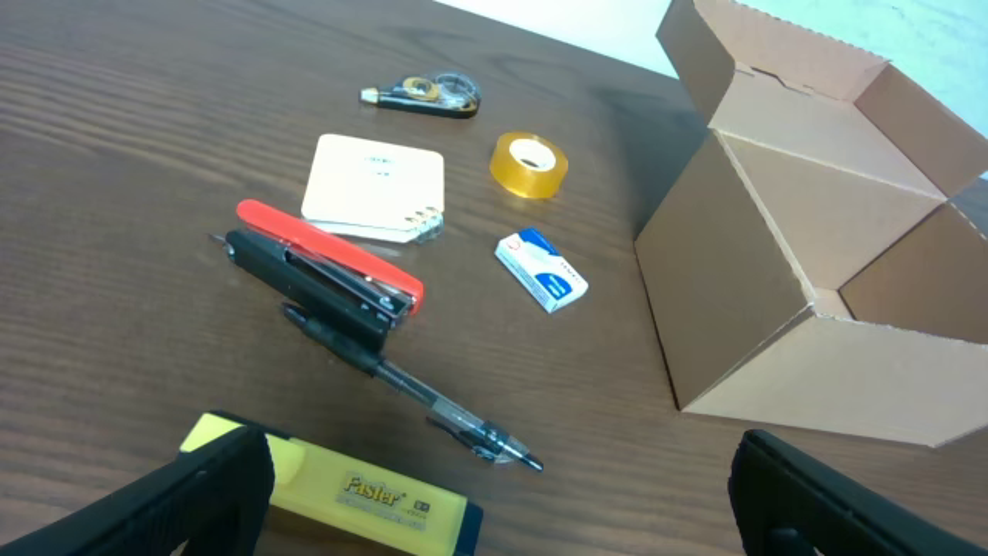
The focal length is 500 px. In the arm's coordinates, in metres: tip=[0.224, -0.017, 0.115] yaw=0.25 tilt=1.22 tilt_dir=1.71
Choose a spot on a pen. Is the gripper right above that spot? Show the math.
Pen: pixel (488, 440)
Spot straight below the gripper: below the picture
Gap right in the picture ≈ 0.034 m
Gap up in the picture ≈ 0.059 m
Picture right, in the arm's axes = (cos(yaw), sin(yaw)) = (cos(0.25), sin(0.25)) = (0.969, 0.247)
Picture up, in the arm's axes = (-sin(yaw), cos(yaw)) = (-0.247, 0.969)
Move = gap right × picture right + gap up × picture up = 0.034 × (0.969, 0.247) + 0.059 × (-0.247, 0.969) = (0.018, 0.066) m
Target = tip + move = (0.224, -0.017) + (0.018, 0.066) = (0.242, 0.049) m
Distance to move = √(0.018² + 0.066²) = 0.068 m
Lined up (within 0.02 m)? 0.068 ≥ 0.02, so no
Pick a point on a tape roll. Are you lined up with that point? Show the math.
Tape roll: pixel (530, 164)
Spot straight below the gripper: below the picture
Gap right in the picture ≈ 0.056 m
Gap up in the picture ≈ 0.263 m
Picture right, in the arm's axes = (cos(yaw), sin(yaw)) = (cos(0.25), sin(0.25)) = (0.969, 0.247)
Picture up, in the arm's axes = (-sin(yaw), cos(yaw)) = (-0.247, 0.969)
Move = gap right × picture right + gap up × picture up = 0.056 × (0.969, 0.247) + 0.263 × (-0.247, 0.969) = (-0.011, 0.269) m
Target = tip + move = (0.224, -0.017) + (-0.011, 0.269) = (0.213, 0.252) m
Distance to move = √((-0.011)² + 0.269²) = 0.269 m
Lined up (within 0.02 m)? 0.269 ≥ 0.02, so no
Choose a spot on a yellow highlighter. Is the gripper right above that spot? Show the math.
Yellow highlighter: pixel (351, 494)
Spot straight below the gripper: below the picture
Gap right in the picture ≈ -0.022 m
Gap up in the picture ≈ 0.028 m
Picture right, in the arm's axes = (cos(yaw), sin(yaw)) = (cos(0.25), sin(0.25)) = (0.969, 0.247)
Picture up, in the arm's axes = (-sin(yaw), cos(yaw)) = (-0.247, 0.969)
Move = gap right × picture right + gap up × picture up = -0.022 × (0.969, 0.247) + 0.028 × (-0.247, 0.969) = (-0.028, 0.022) m
Target = tip + move = (0.224, -0.017) + (-0.028, 0.022) = (0.196, 0.005) m
Distance to move = √((-0.028)² + 0.022²) = 0.036 m
Lined up (within 0.02 m)? 0.036 ≥ 0.02, so no
